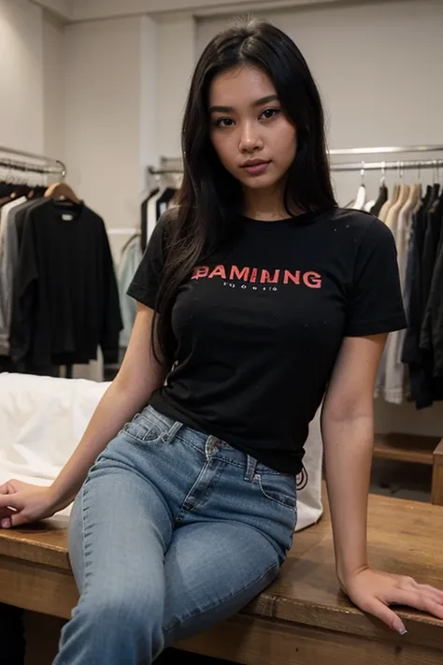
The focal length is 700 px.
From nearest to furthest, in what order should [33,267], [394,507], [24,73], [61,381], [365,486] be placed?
[365,486], [394,507], [61,381], [33,267], [24,73]

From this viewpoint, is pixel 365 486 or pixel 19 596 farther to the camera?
pixel 19 596

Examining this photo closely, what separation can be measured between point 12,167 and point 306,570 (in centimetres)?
243

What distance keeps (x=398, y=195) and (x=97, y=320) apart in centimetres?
132

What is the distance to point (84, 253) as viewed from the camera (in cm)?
294

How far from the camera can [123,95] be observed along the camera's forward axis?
3375mm

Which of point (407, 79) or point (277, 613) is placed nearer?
point (277, 613)

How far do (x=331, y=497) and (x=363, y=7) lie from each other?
2.67 meters

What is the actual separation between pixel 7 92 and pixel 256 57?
2391 mm

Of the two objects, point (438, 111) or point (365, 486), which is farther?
point (438, 111)

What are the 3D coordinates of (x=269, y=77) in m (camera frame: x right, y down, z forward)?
(0.07, -0.38, 1.03)

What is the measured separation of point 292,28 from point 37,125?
1.27 metres

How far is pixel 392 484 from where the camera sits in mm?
3014

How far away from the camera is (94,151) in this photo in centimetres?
346

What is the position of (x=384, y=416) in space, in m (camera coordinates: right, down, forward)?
(0.72, 0.37, 3.10)

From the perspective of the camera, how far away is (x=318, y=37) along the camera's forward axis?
3186 mm

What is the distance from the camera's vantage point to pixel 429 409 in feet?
9.86

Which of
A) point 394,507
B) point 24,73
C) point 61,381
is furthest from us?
point 24,73

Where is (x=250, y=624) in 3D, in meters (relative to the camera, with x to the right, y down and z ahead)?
(0.05, 0.45, 1.09)

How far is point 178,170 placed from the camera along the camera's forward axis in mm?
3340

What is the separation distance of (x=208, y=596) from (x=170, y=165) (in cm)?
281

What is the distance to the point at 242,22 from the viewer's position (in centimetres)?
107

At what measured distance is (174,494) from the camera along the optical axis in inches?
40.3
